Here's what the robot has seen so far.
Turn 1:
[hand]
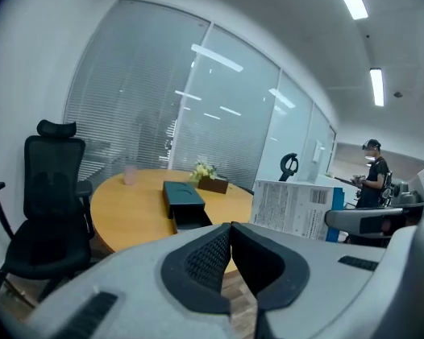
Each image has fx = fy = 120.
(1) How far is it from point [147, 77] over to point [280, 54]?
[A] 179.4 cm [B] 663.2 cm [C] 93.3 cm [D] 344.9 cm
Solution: A
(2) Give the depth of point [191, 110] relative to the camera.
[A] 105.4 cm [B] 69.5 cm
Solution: A
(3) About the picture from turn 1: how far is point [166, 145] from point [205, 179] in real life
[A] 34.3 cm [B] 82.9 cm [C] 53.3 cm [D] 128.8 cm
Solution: C
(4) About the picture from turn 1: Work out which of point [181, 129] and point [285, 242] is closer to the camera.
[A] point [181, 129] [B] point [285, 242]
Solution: B
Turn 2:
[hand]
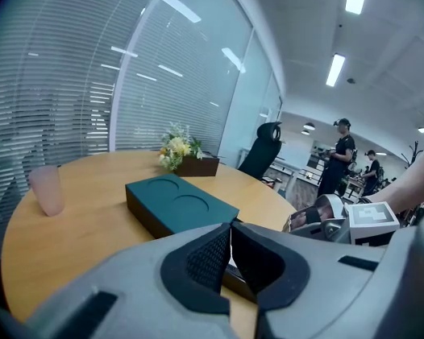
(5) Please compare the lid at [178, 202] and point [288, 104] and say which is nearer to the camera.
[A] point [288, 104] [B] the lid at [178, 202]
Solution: B
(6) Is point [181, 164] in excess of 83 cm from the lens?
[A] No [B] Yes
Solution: A
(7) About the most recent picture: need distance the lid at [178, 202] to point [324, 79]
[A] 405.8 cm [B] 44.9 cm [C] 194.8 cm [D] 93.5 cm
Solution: A
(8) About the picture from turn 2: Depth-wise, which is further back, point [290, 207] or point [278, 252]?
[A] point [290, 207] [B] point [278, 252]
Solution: A
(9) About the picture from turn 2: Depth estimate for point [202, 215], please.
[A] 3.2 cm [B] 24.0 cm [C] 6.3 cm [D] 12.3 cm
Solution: B
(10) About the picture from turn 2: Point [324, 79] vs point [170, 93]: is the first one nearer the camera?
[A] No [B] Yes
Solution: A
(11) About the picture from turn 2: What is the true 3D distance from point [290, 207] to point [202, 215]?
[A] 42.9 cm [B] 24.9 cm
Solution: A
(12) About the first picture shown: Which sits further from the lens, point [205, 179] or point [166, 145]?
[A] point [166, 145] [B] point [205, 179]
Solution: A
